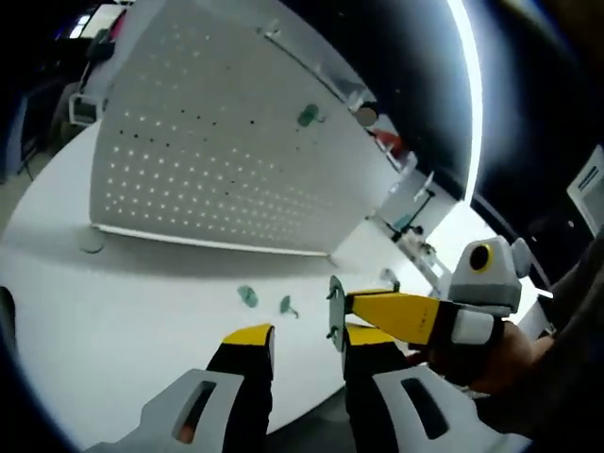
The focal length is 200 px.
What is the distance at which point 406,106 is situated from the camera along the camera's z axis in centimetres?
273.1

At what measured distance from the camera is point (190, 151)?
0.240m

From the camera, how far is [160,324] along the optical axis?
0.656 feet

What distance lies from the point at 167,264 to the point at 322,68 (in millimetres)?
3302

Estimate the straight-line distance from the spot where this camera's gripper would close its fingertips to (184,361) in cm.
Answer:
20.2

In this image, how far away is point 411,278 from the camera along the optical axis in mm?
1269

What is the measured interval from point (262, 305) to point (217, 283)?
9.5 cm

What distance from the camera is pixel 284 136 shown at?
0.308 meters

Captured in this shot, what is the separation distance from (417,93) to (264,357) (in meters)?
3.583

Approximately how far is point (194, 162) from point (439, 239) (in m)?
5.440

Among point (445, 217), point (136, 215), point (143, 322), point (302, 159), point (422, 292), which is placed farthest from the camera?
point (445, 217)

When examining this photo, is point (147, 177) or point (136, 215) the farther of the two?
point (136, 215)

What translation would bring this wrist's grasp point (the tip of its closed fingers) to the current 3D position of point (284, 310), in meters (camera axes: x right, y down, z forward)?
(-0.038, 0.111, 0.254)

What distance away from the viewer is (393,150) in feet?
13.553

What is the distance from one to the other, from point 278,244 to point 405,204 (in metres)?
5.004

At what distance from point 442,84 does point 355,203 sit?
9.303 feet

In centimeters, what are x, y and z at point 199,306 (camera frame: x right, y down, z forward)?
(-16.5, 11.9, 26.8)

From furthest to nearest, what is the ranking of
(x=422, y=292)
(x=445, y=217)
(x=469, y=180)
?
(x=445, y=217), (x=469, y=180), (x=422, y=292)

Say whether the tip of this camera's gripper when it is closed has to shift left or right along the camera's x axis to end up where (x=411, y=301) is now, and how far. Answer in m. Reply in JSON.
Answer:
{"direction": "right", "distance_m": 0.057}

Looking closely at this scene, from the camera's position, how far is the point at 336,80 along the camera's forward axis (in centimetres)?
257.9

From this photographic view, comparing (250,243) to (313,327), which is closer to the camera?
(313,327)

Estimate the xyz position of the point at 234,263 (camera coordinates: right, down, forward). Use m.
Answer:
(-0.146, 0.069, 0.396)

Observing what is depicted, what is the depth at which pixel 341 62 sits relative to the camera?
2.352 meters

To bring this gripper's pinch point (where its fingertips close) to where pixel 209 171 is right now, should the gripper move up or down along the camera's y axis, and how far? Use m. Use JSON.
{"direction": "up", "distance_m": 0.143}

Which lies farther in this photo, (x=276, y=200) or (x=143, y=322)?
(x=276, y=200)

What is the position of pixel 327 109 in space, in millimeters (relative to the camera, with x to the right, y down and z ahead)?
(39, -212, 306)

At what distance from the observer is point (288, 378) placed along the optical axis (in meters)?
0.254
